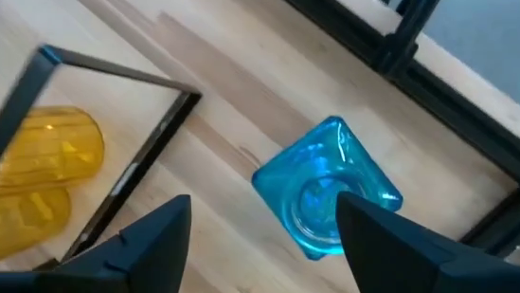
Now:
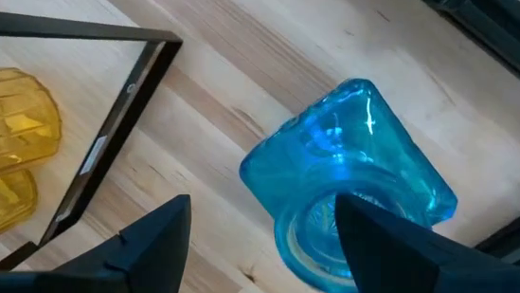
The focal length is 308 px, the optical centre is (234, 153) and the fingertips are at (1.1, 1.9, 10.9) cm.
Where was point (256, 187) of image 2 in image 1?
[262, 188]
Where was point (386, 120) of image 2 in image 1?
[352, 141]
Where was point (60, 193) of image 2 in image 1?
[89, 214]
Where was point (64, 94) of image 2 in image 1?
[111, 128]
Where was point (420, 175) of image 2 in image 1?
[375, 177]
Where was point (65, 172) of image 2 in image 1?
[98, 194]
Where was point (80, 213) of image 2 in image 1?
[97, 235]
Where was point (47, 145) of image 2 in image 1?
[89, 167]
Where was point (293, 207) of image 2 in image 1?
[291, 198]
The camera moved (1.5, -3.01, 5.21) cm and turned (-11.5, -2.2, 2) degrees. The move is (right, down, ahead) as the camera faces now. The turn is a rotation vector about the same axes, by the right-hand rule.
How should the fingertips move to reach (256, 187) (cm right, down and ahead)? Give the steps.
Match in image 1: (262, 188)
Lens distortion: small
Without the rotation = (262, 188) rotated by (11.5, 2.2, -2) degrees = (274, 125)
Disparity in y = 125 - 187 = -62 px
Pixels from centre = 125 - 153 = -28 px
Depth = (focal length · move down - pixels from centre · move ahead) / disparity = (308 · (-3.01) - (-28) · 5.21) / (-62) = (-927.08 - (-145.88)) / (-62) = -781.2 / (-62) = 12.6 cm
Right of the camera = (x - centre x) · depth / focal length = (256 - 234) · 12.6 / 308 = 0.9 cm
Down from the camera = (y - centre y) · depth / focal length = (187 - 153) · 12.6 / 308 = 1.4 cm
From the fingertips = (right, down, depth) - fingertips = (0.9, 1.4, 12.6) - (1.1, 1.9, 10.9) = (-0.2, -0.5, 1.7) cm
Would the fingertips close on that exact spot? no
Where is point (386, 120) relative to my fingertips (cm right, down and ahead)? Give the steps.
Match in image 1: (352, 141)
Lens distortion: small
Without the rotation = (352, 141) rotated by (11.5, 2.2, -2) degrees = (368, 72)
Disparity in y = 72 - 120 = -48 px
Pixels from centre = 72 - 153 = -81 px
Depth = (focal length · move down - pixels from centre · move ahead) / disparity = (308 · (-3.01) - (-81) · 5.21) / (-48) = (-927.08 - (-422.01)) / (-48) = -505.07 / (-48) = 10.5 cm
Right of the camera = (x - centre x) · depth / focal length = (386 - 234) · 10.5 / 308 = 5.2 cm
Down from the camera = (y - centre y) · depth / focal length = (120 - 153) · 10.5 / 308 = -1.1 cm
From the fingertips = (right, down, depth) - fingertips = (5.2, -1.1, 10.5) - (1.1, 1.9, 10.9) = (4.1, -3.0, -0.4) cm
Would the fingertips close on that exact spot? no
